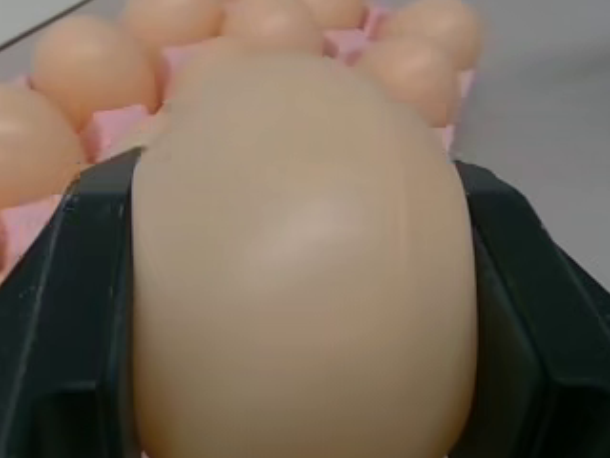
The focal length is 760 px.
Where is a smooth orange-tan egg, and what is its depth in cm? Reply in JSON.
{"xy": [90, 65], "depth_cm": 23.9}
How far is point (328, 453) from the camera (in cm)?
6.6
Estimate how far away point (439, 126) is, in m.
0.246
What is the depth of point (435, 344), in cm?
6.7
